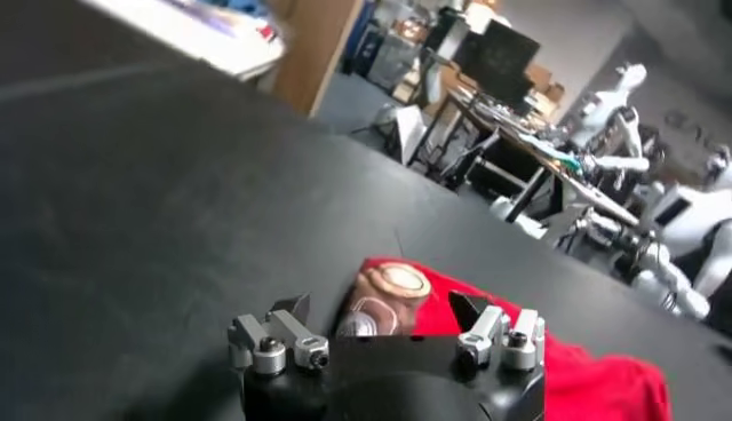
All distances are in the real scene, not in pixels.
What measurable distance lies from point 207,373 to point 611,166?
114.36 inches

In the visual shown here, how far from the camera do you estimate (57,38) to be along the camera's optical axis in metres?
0.384

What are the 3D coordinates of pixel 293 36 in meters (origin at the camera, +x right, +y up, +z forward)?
(-0.209, 0.498, 1.063)

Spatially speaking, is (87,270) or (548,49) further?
(548,49)

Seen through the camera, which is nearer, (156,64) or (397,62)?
(156,64)

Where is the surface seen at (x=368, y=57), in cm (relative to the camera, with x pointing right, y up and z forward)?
(3.3, 266.5, 651.2)

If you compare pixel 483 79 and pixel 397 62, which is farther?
pixel 397 62

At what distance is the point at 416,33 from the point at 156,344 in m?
6.975

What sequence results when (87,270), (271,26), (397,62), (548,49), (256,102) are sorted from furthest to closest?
(548,49)
(397,62)
(271,26)
(256,102)
(87,270)

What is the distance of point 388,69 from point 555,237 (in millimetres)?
4970

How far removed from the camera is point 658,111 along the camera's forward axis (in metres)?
6.482

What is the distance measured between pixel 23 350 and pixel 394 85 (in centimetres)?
636.2

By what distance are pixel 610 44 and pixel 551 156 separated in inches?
244.82

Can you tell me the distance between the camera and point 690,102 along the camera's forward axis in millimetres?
6234

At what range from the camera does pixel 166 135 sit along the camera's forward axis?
339 millimetres

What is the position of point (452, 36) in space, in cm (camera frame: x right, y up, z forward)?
(63.8, 130.9, 279.5)

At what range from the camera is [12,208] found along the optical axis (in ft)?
0.666

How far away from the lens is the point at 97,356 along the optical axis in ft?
0.541

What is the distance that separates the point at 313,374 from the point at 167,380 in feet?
0.244

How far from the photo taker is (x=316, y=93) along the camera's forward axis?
978mm

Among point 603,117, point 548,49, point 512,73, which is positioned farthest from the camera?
point 548,49

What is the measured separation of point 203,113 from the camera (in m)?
0.412

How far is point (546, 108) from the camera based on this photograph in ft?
21.546
